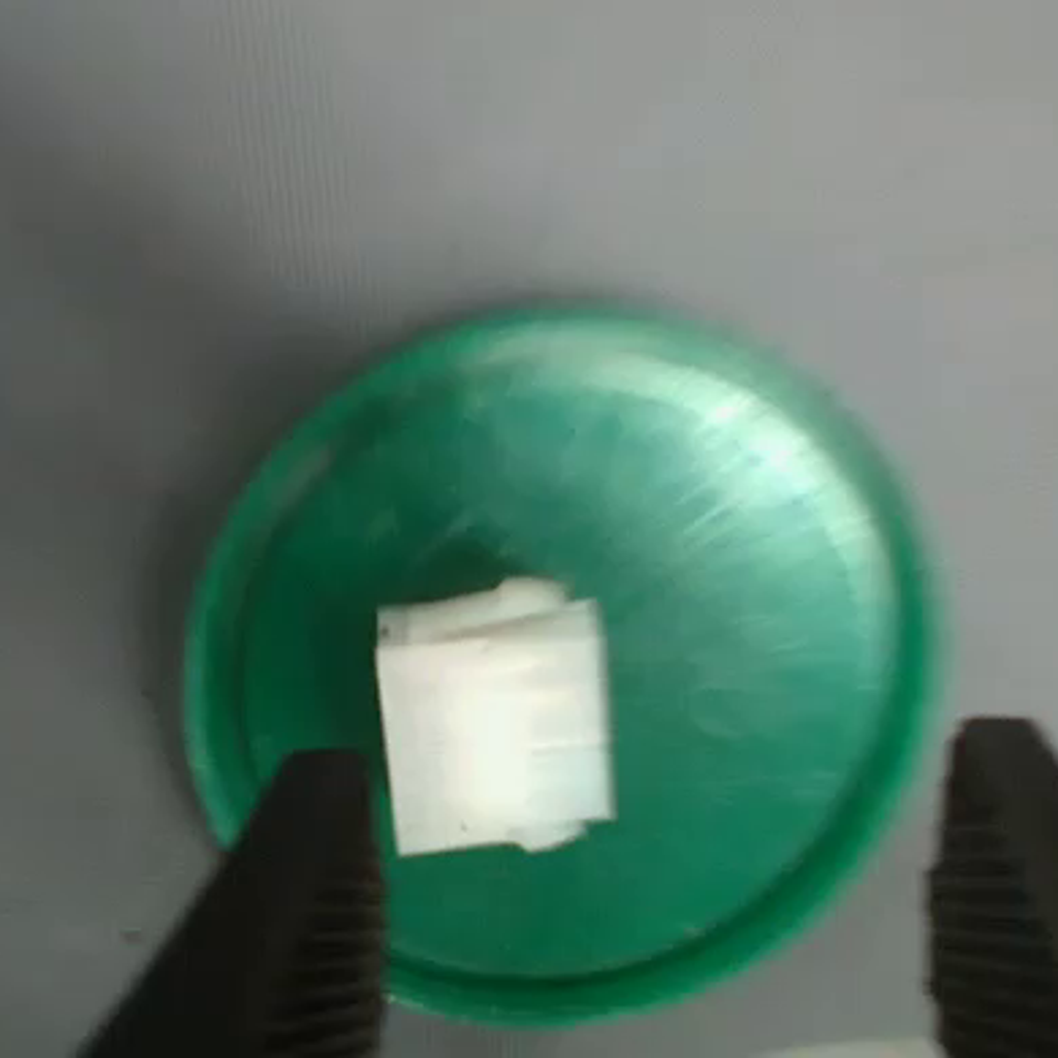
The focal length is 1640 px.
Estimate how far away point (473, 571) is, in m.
0.187
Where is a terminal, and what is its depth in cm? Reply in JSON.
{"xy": [495, 717], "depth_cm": 18.3}
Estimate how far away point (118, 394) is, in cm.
17.4
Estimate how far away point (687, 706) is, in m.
0.195
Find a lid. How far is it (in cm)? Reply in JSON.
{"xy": [752, 533], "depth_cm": 19.1}
